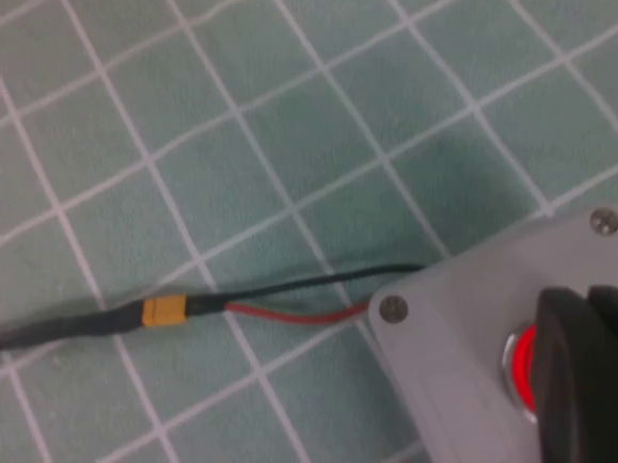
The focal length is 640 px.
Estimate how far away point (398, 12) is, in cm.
26.2
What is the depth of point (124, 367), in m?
0.23
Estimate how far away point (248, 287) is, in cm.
23.4
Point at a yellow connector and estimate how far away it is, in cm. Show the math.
Location: (164, 310)
Endpoints: (143, 312), (185, 309)
Size in pixels = √((185 - 143)² + (312 - 309)²) = 42 px
Actual size ≈ 1.5 cm
Distance = focal length × actual size / size in pixels = 640 × 1.5 / 42 = 22.9 cm
